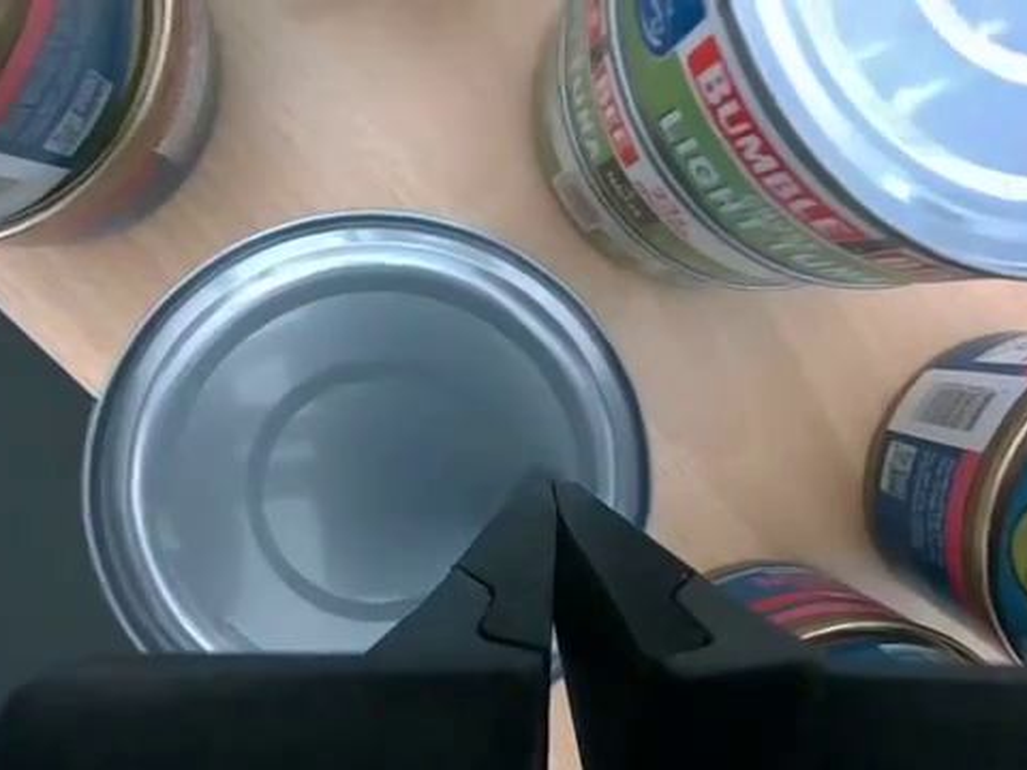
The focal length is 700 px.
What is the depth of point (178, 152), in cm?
13.9
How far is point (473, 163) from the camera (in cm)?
16.0
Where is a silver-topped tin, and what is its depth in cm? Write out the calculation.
Location: (371, 366)
Endpoints: (90, 541), (592, 317)
Size in pixels = sqrt((592 - 90)**2 + (541 - 317)**2) = 550 px
Actual size ~ 8.6 cm
Depth = focal length * actual size / size in pixels = 700 * 8.6 / 550 = 10.9 cm
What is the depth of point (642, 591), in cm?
6.9
